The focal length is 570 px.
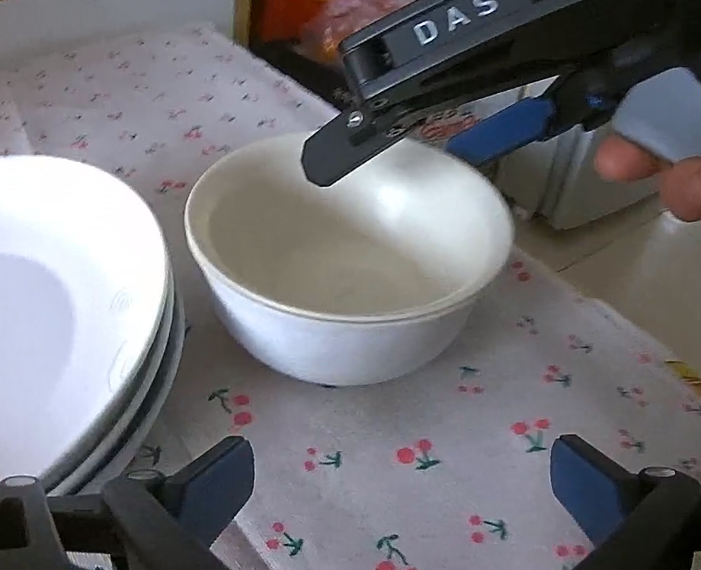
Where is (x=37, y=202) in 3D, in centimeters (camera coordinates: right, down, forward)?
(-13.1, -3.5, 20.8)

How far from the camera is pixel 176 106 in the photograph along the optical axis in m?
0.369

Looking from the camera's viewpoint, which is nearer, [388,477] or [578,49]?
[578,49]

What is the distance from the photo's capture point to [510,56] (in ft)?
0.403

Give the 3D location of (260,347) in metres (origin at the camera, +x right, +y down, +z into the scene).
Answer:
(-0.029, 0.020, 0.181)

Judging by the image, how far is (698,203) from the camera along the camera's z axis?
0.131 meters

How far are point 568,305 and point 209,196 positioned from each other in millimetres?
163

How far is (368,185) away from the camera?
234mm

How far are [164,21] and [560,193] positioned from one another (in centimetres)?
57.9

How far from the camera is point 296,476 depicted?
17.4 cm

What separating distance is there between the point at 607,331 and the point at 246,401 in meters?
0.158

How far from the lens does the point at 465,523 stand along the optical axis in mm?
164

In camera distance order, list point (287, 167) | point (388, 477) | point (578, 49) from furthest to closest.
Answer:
point (287, 167), point (388, 477), point (578, 49)

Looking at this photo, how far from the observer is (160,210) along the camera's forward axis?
27.5 cm

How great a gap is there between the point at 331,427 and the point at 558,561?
88mm

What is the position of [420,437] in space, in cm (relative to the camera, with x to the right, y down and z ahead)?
(2.4, 5.3, 18.9)

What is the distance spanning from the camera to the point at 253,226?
21.9 cm

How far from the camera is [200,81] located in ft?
1.322

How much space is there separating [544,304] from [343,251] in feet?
0.308

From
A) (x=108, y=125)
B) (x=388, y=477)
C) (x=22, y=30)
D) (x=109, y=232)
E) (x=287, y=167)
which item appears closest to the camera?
(x=388, y=477)

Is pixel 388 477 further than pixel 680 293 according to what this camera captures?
No

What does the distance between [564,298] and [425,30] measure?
168 mm

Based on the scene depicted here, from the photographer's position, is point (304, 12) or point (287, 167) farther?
point (304, 12)
